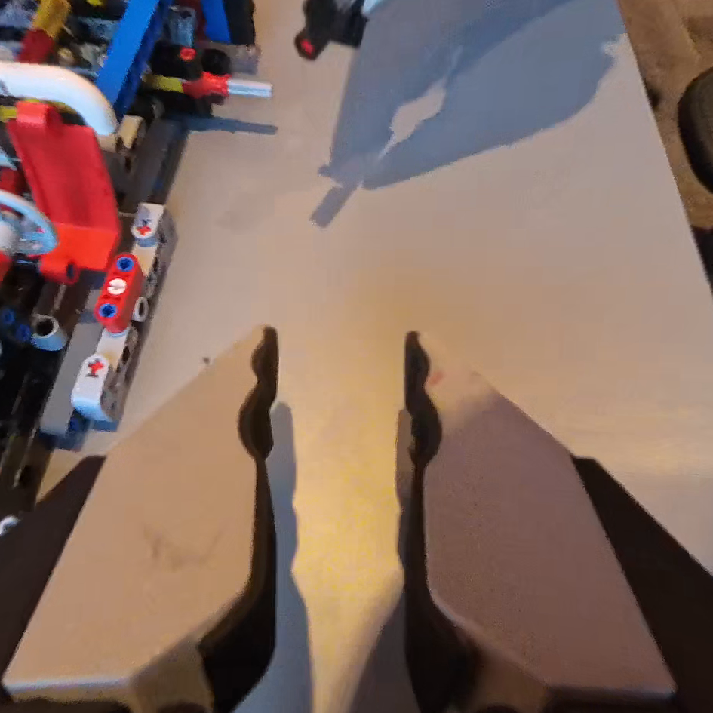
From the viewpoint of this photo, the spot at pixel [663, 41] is 130 centimetres away.
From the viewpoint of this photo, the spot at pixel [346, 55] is 25 centimetres away.
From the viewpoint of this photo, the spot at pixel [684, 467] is 18 centimetres away.
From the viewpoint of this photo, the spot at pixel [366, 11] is 17 centimetres away.
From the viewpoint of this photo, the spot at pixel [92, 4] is 22 centimetres away.
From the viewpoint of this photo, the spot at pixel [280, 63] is 25 centimetres away.
